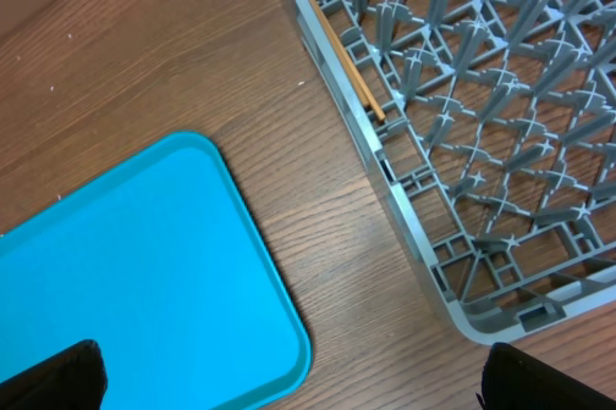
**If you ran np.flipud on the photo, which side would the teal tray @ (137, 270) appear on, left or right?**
left

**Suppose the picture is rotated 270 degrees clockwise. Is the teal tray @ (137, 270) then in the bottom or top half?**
bottom

